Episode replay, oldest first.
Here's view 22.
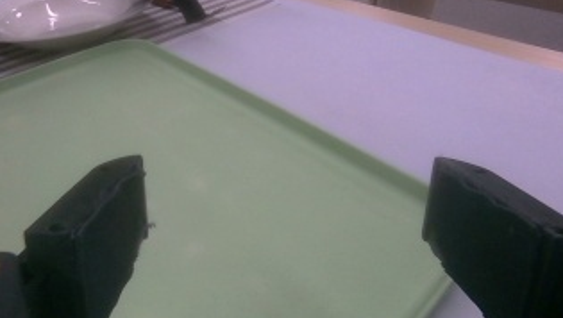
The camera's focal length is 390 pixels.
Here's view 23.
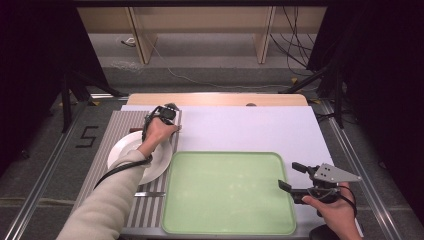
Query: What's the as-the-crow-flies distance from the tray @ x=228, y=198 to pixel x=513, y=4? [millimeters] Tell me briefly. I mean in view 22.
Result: 992 mm
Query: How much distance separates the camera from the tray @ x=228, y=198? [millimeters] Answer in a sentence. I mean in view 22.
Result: It's roughly 248 mm from the lens.
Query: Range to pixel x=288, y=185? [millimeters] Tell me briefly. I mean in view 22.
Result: Depth: 258 mm.
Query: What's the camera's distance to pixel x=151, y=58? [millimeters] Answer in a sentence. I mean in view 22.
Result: It's roughly 386 mm from the lens.
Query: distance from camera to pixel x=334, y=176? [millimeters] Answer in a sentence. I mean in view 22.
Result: Its depth is about 266 mm.
